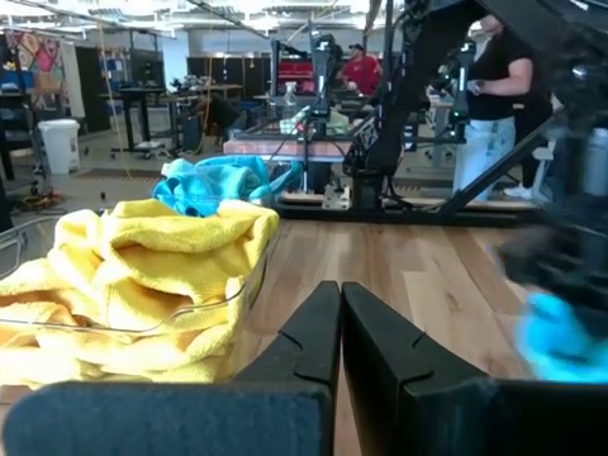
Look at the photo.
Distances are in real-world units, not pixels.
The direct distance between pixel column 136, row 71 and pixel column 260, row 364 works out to 5.602 m.
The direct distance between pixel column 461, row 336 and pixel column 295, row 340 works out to 0.392 m.
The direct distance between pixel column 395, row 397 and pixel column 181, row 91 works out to 5.607 m.
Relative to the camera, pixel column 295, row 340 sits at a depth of 0.071 m.
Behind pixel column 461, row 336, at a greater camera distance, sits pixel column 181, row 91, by 4.747 m.
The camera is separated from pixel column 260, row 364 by 0.063 m.
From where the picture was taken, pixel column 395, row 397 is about 0.062 m away.
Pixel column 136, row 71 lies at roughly 4.932 m from the camera.
